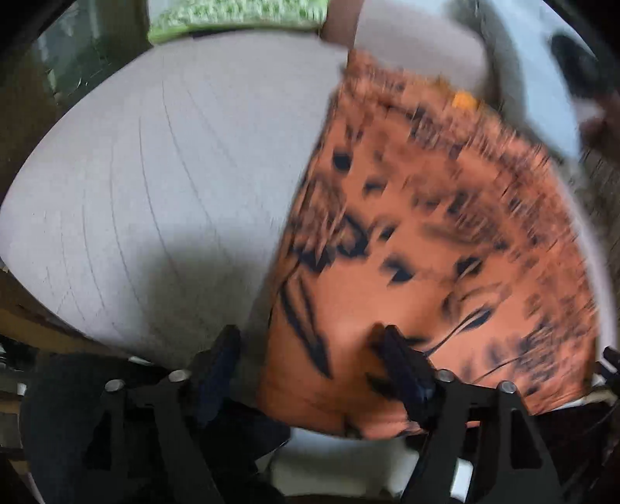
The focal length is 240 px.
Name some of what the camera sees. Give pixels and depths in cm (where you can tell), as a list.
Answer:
- green patterned pillow (232, 15)
- pale quilted mattress (154, 193): 12.5 cm

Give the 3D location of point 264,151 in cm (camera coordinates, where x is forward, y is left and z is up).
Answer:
(15.0, 3.2, 8.0)

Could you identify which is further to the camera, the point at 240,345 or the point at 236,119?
the point at 236,119

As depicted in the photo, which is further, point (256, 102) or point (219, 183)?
point (256, 102)

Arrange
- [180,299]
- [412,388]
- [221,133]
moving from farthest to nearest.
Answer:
1. [221,133]
2. [180,299]
3. [412,388]

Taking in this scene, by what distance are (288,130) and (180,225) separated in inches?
4.36

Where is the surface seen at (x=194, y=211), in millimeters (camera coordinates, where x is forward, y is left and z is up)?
(124, 67, 32)

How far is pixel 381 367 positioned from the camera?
3.93 inches

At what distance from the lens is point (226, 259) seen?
117 mm

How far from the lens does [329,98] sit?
0.20 m

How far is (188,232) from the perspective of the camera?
119 millimetres

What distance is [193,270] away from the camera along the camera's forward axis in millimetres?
113

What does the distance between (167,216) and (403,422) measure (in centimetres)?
16.8

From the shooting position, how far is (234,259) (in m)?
0.12

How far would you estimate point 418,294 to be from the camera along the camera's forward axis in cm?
11.6

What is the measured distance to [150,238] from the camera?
114 millimetres

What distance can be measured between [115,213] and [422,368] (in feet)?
0.63

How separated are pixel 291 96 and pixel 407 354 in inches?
9.47
